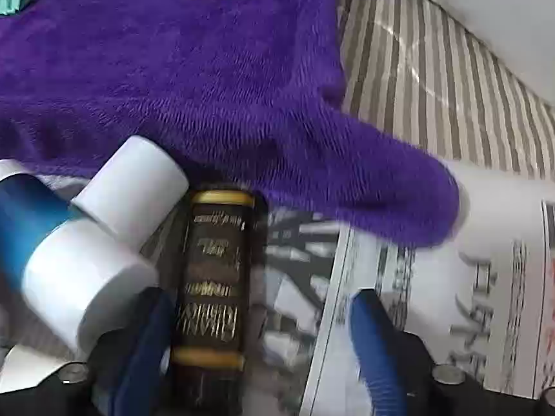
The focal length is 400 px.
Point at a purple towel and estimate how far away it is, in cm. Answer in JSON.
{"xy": [232, 81], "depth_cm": 17.8}
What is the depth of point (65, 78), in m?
0.188
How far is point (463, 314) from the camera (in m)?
0.116
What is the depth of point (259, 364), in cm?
11.5
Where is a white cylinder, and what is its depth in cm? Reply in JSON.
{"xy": [139, 186], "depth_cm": 12.3}
